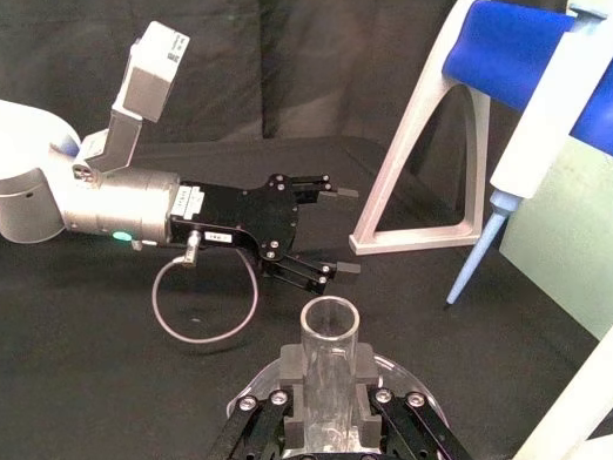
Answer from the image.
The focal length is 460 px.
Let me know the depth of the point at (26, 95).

Close to 66.2 centimetres.

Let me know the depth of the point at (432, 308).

Close to 46.8 centimetres.

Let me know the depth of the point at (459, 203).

Close to 88.1 centimetres.

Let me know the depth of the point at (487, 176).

Close to 83.5 centimetres.

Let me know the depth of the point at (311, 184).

Close to 40.0 centimetres.

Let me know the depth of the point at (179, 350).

Close to 38.5 centimetres.

